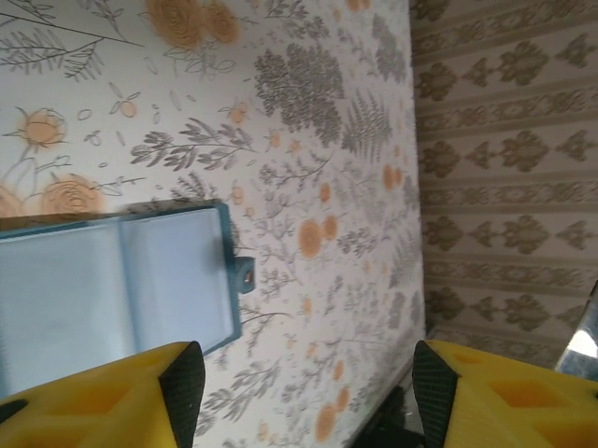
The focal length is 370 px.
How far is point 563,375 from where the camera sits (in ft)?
0.229

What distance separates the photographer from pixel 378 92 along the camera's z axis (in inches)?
19.82

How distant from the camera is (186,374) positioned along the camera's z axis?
3.26 inches

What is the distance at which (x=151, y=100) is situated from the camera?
0.737 feet

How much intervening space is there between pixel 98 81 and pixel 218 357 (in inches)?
7.76

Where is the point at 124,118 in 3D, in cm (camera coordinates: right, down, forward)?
(-10.3, -6.2, 21.0)

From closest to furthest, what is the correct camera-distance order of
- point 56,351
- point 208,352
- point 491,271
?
point 56,351, point 208,352, point 491,271

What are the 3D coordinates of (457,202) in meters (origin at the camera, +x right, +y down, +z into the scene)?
(0.287, -0.042, 0.671)

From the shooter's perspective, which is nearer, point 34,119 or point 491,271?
point 34,119

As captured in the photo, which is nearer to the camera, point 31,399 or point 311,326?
point 31,399

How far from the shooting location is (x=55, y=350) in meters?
0.173

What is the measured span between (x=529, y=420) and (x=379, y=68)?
51.9cm

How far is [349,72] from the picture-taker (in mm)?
434

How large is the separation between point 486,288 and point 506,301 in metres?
0.038

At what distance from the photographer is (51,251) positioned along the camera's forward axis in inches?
6.75

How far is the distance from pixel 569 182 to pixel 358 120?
37.4cm

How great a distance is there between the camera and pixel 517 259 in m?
0.624
